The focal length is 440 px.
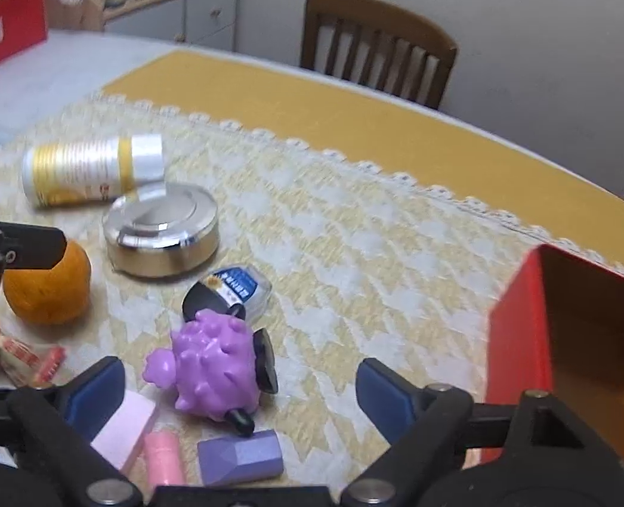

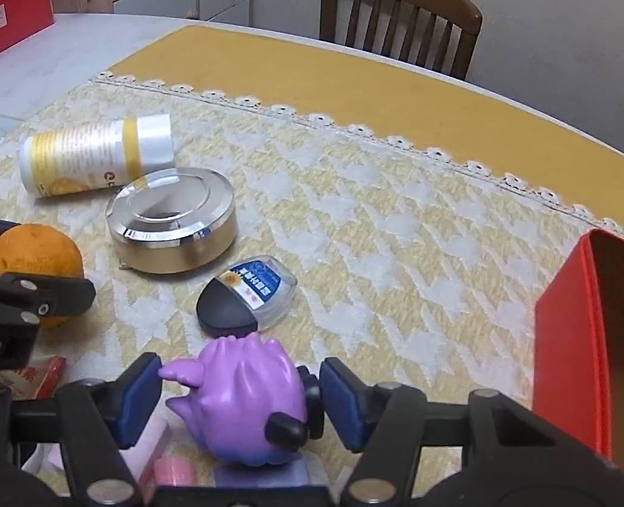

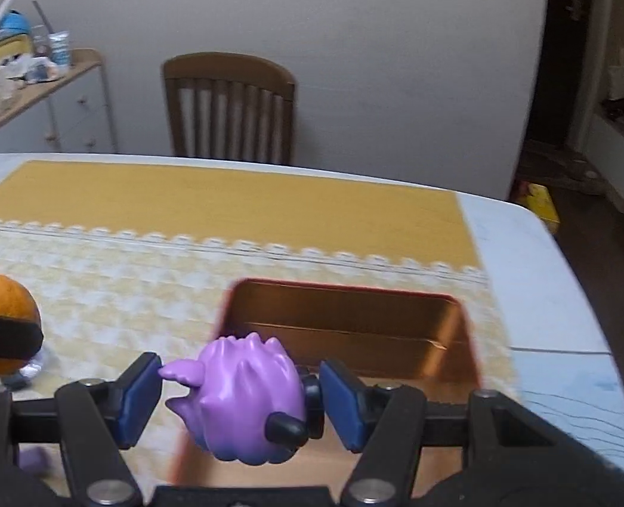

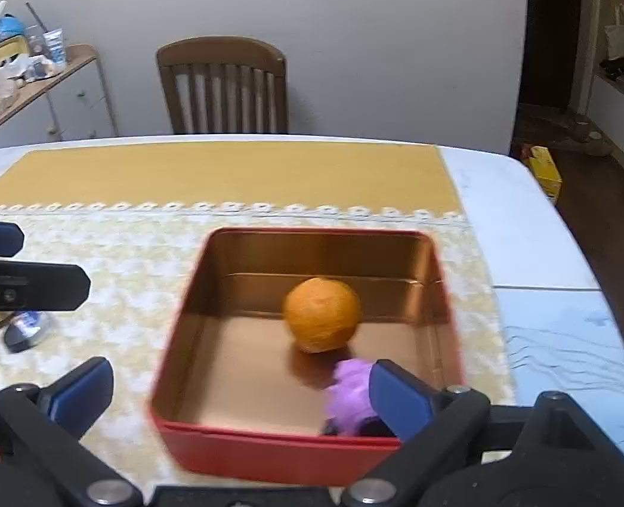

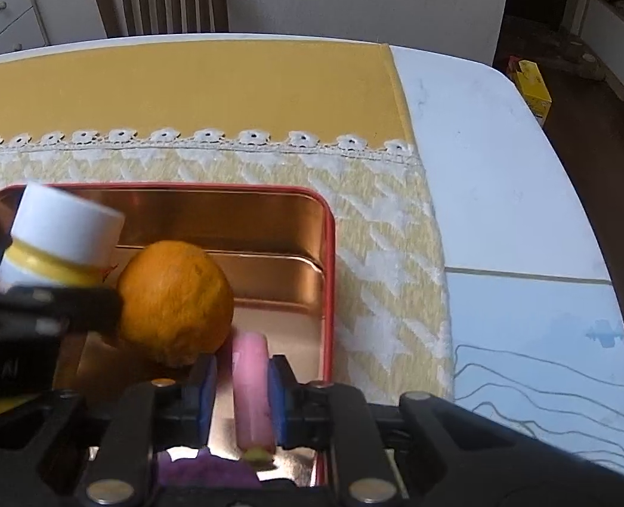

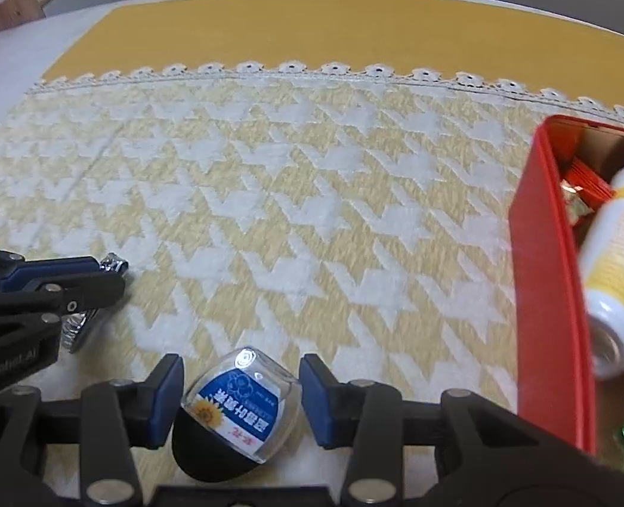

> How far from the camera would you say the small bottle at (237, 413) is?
12.8 cm
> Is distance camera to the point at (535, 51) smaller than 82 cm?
yep
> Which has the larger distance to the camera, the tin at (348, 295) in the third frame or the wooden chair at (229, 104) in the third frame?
the wooden chair
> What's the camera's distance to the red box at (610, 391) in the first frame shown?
26.0 cm
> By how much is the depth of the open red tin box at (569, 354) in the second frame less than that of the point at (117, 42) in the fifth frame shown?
23.6 cm
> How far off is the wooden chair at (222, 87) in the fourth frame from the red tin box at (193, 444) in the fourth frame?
115.1 cm
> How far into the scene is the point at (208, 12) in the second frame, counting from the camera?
90.4 cm
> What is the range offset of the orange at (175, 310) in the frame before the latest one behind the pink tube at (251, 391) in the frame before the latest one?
3.9 cm
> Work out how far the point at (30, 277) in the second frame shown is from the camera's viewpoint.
15.0 cm
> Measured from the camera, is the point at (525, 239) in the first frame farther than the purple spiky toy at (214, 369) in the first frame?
yep
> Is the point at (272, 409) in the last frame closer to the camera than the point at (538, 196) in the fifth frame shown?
yep
